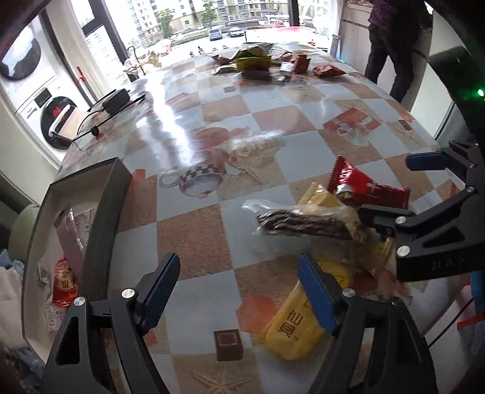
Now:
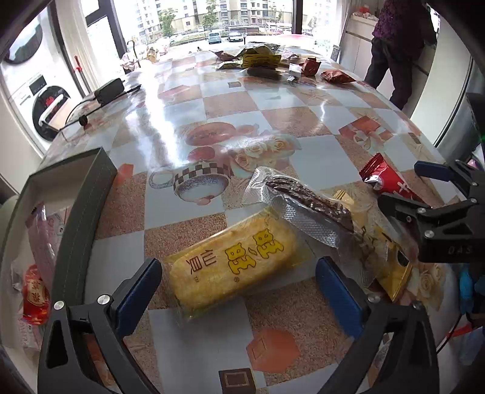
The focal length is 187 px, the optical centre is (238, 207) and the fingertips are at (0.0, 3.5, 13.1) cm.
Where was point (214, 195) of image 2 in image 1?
[211, 190]
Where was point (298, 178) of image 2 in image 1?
[281, 171]
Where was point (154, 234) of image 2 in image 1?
[164, 224]
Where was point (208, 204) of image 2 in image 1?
[206, 197]
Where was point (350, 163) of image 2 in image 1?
[331, 154]
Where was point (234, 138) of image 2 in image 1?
[227, 141]
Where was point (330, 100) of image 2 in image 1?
[318, 95]
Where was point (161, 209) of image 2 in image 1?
[170, 204]
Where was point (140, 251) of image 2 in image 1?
[154, 238]
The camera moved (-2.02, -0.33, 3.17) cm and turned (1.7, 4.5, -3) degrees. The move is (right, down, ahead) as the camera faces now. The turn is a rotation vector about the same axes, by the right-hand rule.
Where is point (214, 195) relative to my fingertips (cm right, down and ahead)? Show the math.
In image 1: (211, 190)
Lens distortion: small
Without the rotation = (211, 190) rotated by (-1.7, -4.5, 3) degrees = (197, 194)
Parallax in x = 197 - 214 = -17 px
Pixels from centre = 197 - 238 = -41 px
Depth = (focal length * move right - pixels from centre * move ahead) / parallax = (187 * (-2.02) - (-41) * 3.17) / (-17) = (-377.74 - (-129.97)) / (-17) = -247.77 / (-17) = 14.6 cm
Right of the camera = (x - centre x) * depth / focal length = (214 - 238) * 14.6 / 187 = -1.9 cm
Down from the camera = (y - centre y) * depth / focal length = (195 - 207) * 14.6 / 187 = -0.9 cm
From the fingertips = (right, down, depth) - fingertips = (-1.9, -0.9, 14.6) - (0.0, 3.5, 13.1) = (-1.9, -4.4, 1.5) cm
Would closing now pinch that exact spot? no
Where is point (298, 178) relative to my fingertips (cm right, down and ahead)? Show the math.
In image 1: (281, 171)
Lens distortion: small
Without the rotation = (281, 171) rotated by (-1.7, -4.5, 3) degrees = (267, 179)
Parallax in x = 267 - 298 = -31 px
Pixels from centre = 267 - 238 = 29 px
Depth = (focal length * move right - pixels from centre * move ahead) / parallax = (187 * (-2.02) - 29 * 3.17) / (-31) = (-377.74 - 91.93) / (-31) = -469.67 / (-31) = 15.2 cm
Right of the camera ~ 5.1 cm
Down from the camera ~ -2.5 cm
From the fingertips = (right, down, depth) - fingertips = (5.1, -2.5, 15.2) - (0.0, 3.5, 13.1) = (5.1, -6.0, 2.1) cm
Would closing now pinch that exact spot? no
